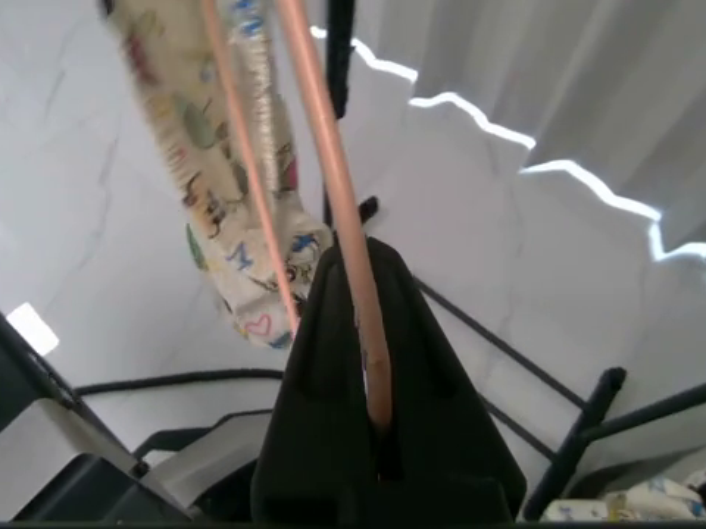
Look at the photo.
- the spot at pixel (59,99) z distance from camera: 5 ft.
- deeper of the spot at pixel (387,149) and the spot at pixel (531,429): The spot at pixel (387,149).
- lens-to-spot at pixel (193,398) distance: 3 ft.
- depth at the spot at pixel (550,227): 4 ft.
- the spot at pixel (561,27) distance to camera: 4 ft.
